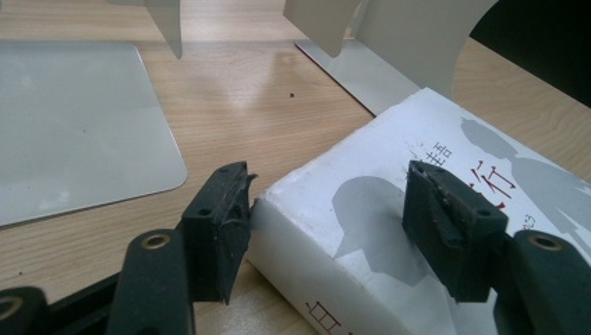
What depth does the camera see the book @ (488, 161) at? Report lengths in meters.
It's 0.144 m away.
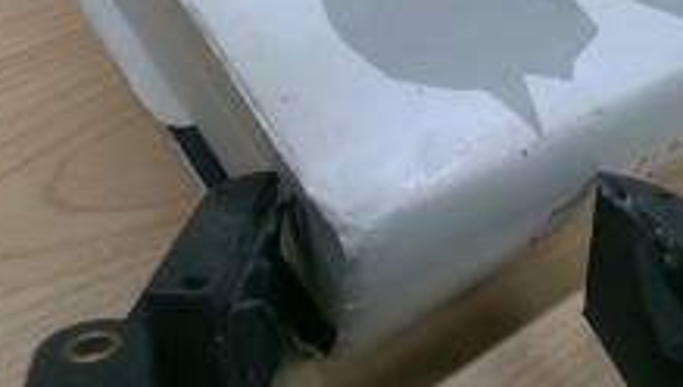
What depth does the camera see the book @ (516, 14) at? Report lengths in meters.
It's 0.098 m away.
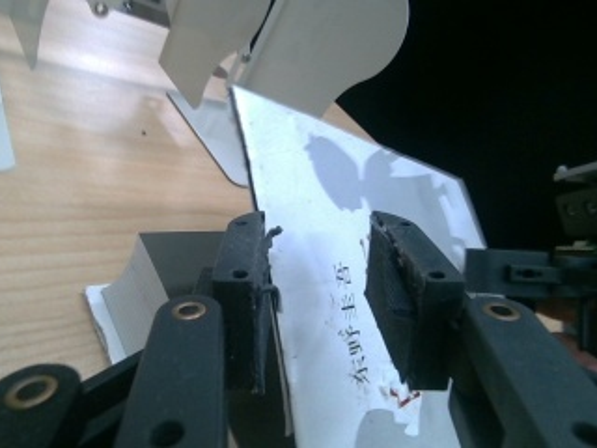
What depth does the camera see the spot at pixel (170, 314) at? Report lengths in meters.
It's 0.065 m away.
